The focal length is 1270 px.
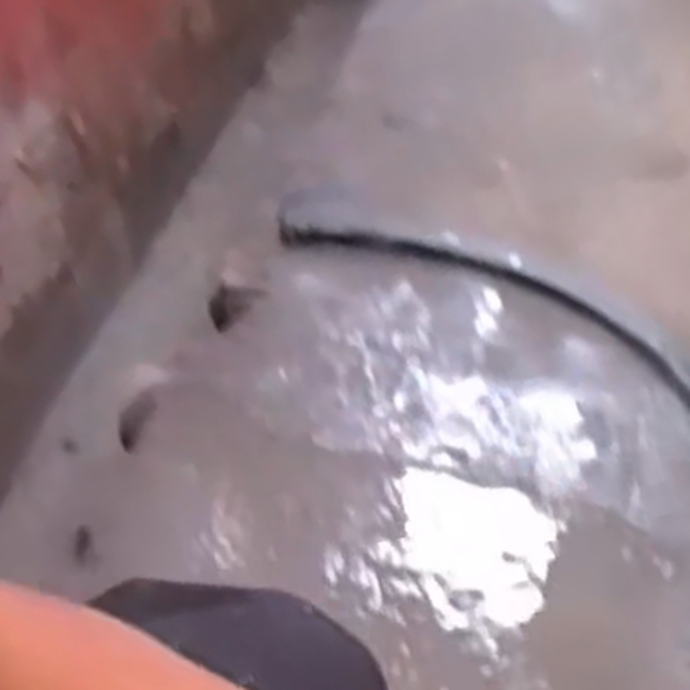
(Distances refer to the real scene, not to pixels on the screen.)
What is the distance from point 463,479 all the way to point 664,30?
36.63 inches

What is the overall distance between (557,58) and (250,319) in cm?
72.7

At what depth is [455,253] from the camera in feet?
4.729

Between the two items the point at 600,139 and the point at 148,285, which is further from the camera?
the point at 148,285

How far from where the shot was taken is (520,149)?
163.4 centimetres

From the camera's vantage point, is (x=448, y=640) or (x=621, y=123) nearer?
(x=448, y=640)

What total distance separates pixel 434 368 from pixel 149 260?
747 mm

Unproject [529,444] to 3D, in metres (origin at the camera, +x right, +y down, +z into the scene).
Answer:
(0.183, 0.099, 1.242)

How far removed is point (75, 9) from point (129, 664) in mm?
1149

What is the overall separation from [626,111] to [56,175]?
74.9cm

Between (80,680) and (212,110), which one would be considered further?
(212,110)

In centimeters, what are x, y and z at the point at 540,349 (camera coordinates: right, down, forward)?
(21.1, 0.5, 136.0)

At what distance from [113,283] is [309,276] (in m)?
0.461

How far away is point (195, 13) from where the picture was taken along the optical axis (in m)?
2.069

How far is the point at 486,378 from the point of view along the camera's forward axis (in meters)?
1.294

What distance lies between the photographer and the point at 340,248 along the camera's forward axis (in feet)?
4.797

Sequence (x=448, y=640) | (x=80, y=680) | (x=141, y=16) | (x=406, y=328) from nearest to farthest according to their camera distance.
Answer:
(x=80, y=680)
(x=448, y=640)
(x=406, y=328)
(x=141, y=16)

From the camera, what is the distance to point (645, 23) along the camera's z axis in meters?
1.881

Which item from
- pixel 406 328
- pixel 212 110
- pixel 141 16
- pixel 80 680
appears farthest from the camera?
pixel 212 110

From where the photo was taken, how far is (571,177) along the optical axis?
158.3 cm

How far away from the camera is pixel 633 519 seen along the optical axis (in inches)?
46.42

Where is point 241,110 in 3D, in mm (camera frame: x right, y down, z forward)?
(-183, -421, 2306)

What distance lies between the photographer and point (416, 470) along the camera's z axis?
119.7cm
